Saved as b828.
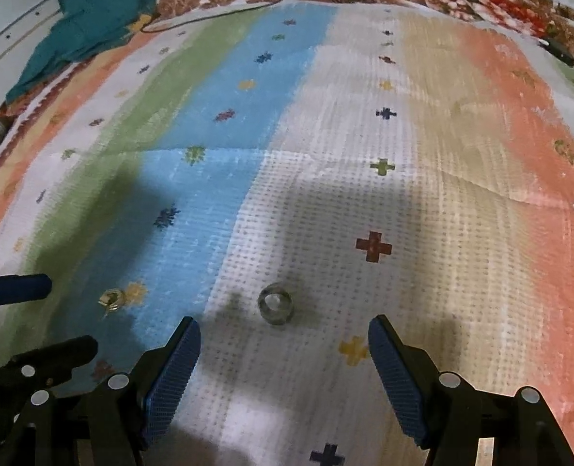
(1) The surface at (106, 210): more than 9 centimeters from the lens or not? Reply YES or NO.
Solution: YES
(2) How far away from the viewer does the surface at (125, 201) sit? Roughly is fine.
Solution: 22 centimeters
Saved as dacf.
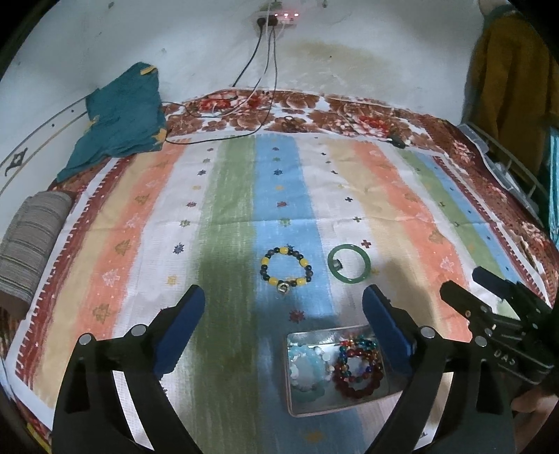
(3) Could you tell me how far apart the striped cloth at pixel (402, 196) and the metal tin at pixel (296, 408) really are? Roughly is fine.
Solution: 50 centimeters
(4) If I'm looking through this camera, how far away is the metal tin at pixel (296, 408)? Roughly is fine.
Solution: 19 centimeters
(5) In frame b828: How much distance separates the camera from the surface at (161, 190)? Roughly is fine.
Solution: 21 centimeters
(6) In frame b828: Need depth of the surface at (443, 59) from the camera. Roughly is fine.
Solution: 27 centimeters
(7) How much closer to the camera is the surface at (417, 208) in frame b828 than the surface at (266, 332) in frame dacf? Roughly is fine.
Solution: 9 centimeters
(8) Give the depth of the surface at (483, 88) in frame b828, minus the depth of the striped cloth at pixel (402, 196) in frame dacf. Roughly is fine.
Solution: -25 centimeters
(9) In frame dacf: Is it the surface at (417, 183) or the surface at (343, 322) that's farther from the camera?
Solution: The surface at (417, 183)
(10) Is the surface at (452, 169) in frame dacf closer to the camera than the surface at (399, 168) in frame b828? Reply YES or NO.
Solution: NO
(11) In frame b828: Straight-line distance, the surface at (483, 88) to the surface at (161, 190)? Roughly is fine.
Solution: 32 centimeters
